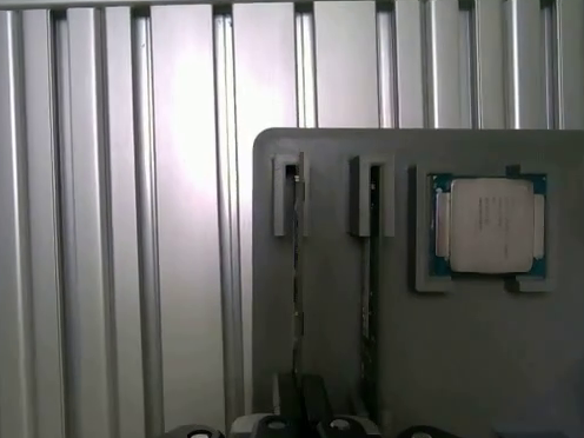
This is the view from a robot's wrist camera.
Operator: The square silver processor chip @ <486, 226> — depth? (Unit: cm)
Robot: About 21.0 centimetres
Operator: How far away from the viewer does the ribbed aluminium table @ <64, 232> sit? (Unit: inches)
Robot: About 8.7 inches
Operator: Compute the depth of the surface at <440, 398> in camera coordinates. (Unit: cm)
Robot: About 22.3 centimetres
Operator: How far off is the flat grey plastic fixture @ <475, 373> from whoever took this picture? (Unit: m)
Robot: About 0.224 metres
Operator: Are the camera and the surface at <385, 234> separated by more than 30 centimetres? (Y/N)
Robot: N
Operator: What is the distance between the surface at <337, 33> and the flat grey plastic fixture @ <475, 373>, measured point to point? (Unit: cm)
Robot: About 17.6 centimetres
